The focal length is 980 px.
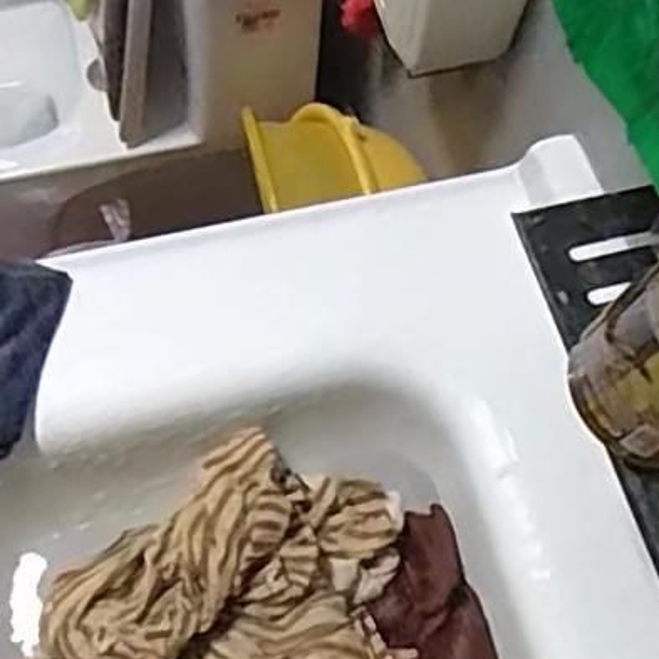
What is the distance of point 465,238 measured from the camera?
25.92 inches

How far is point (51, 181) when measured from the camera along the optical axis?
1151mm

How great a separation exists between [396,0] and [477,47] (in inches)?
2.86

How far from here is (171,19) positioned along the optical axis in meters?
0.944

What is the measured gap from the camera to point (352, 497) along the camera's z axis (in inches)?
23.93

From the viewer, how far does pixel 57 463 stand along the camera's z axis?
586 mm

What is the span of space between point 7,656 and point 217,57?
25.19 inches

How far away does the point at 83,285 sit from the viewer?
0.607 metres

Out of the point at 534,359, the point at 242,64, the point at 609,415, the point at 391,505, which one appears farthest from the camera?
the point at 242,64

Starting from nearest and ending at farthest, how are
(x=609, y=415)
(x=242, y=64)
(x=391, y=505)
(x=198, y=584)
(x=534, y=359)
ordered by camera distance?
(x=609, y=415) → (x=198, y=584) → (x=391, y=505) → (x=534, y=359) → (x=242, y=64)

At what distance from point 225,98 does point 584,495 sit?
591mm

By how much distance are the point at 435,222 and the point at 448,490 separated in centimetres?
17.4

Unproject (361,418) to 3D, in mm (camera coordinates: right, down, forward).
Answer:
(20, 54, 623)

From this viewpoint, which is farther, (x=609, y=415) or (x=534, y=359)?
(x=534, y=359)

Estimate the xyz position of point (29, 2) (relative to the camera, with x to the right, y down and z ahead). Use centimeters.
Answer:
(-39.5, -43.0, 124.2)

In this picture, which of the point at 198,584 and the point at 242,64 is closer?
the point at 198,584

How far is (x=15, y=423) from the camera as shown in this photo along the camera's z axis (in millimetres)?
559

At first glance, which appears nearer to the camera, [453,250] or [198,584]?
[198,584]

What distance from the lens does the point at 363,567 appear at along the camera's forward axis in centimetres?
61.2

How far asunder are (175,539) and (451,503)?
0.170 metres

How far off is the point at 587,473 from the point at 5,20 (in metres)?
0.958

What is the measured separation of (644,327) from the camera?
0.389 metres

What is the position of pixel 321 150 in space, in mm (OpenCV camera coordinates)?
(-9, -183, 973)
